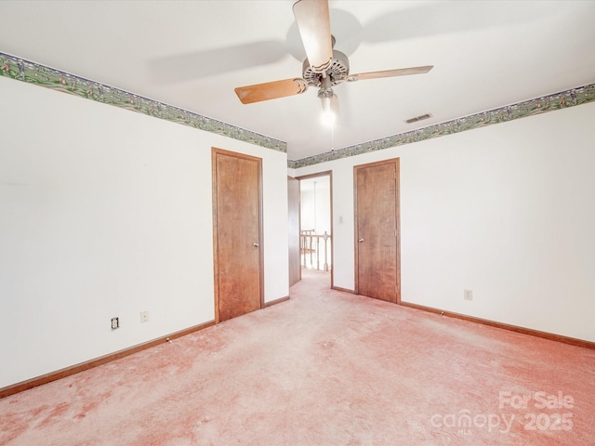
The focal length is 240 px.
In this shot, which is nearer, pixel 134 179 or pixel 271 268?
pixel 134 179

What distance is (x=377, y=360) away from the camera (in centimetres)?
217

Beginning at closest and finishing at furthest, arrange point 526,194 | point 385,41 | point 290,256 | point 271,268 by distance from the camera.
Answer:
point 385,41 < point 526,194 < point 271,268 < point 290,256

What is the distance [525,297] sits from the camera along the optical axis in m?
2.63

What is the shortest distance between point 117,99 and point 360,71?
2201 mm

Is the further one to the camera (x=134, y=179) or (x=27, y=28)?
(x=134, y=179)

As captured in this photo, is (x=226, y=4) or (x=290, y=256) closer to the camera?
(x=226, y=4)

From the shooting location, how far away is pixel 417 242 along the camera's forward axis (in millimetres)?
3426

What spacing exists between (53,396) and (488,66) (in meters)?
4.18

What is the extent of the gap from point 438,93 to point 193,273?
126 inches

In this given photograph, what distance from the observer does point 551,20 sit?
1530 mm

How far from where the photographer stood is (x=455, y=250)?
3100mm

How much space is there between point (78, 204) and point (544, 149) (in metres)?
4.45

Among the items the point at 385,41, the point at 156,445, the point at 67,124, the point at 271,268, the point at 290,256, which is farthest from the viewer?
the point at 290,256

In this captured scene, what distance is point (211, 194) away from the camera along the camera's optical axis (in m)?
2.94

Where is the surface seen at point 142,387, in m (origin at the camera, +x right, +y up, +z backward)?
(-1.17, -1.25, -1.84)

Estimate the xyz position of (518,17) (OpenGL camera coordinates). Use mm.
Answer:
(1361, 1269, -1504)

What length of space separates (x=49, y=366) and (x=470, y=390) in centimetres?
320

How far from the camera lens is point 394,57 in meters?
1.85

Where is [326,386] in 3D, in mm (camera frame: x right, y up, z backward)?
(220, -1225, -1832)

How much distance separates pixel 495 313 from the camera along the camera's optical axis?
9.18 ft

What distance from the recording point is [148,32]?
1.58 meters

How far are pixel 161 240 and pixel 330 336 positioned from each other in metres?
2.06
